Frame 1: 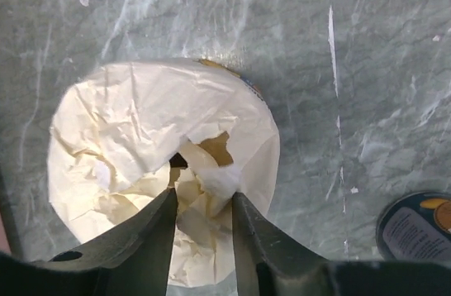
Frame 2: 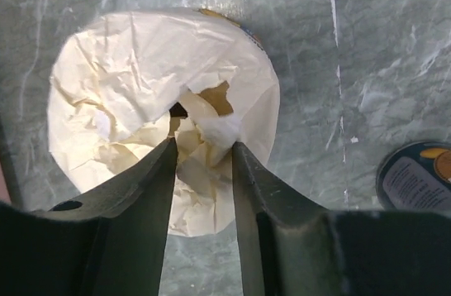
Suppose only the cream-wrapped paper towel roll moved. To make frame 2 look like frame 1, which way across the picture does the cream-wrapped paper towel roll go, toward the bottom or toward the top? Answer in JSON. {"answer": "toward the bottom"}
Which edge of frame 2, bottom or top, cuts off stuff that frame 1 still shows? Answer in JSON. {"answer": "top"}
